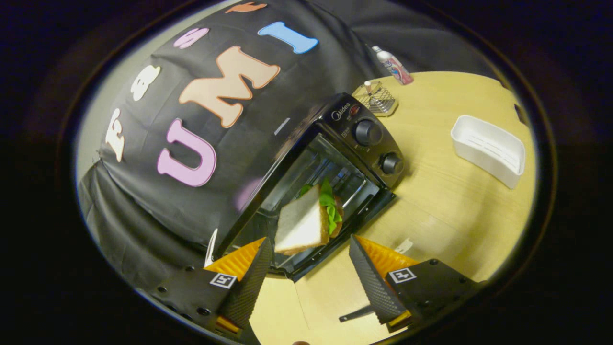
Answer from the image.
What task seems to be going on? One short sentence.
The robot seems to be putting a sandwich into a small oven or taking it out.
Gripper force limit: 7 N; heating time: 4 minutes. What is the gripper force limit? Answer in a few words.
7 N
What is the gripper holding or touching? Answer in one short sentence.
The gripper's jaws are open and don't appear to be holding anything.
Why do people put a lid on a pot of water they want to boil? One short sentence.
A lid traps heat, so the water boils sooner.
Tell me the distance from the viewpoint to the black toaster oven at pixel x=355, y=125. [inches]
~6.3 inches
How far does the point at x=345, y=252 sit from the black toaster oven at pixel x=355, y=125 in inches?
~9.4 inches
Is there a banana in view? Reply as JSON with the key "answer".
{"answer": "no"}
